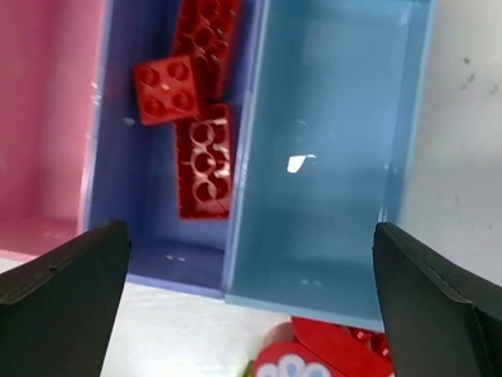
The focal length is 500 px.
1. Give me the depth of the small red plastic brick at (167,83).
25.8 cm
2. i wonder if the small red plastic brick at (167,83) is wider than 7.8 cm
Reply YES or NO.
NO
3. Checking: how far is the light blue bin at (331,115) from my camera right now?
28.9 cm
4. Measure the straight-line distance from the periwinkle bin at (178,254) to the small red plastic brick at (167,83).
9.4 cm
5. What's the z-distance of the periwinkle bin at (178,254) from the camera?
27.8 cm
